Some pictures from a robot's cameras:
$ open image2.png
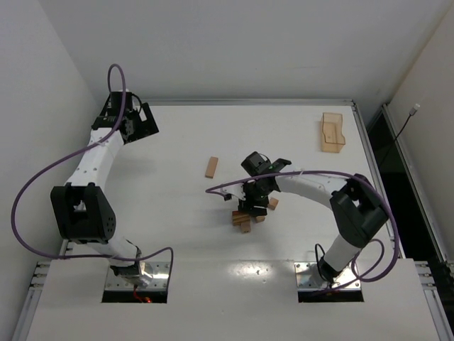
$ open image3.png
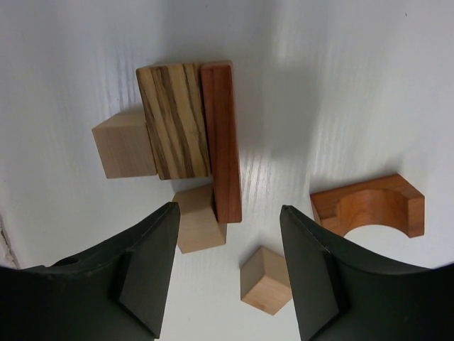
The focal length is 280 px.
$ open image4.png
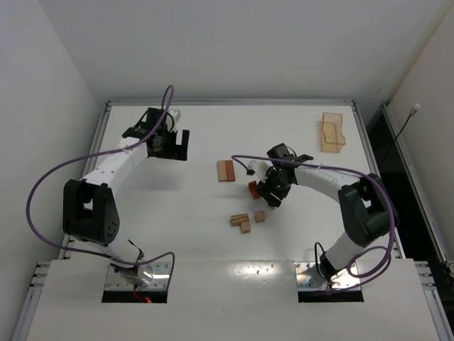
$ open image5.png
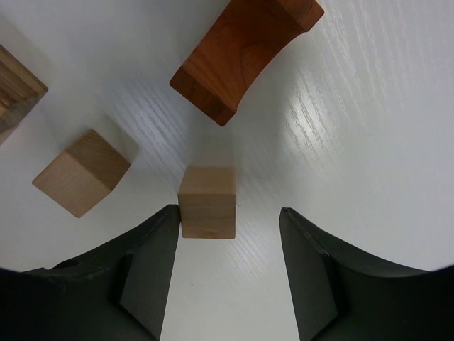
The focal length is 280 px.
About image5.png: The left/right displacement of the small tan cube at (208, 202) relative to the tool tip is 0.4 in left.
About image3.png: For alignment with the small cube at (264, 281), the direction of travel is right.
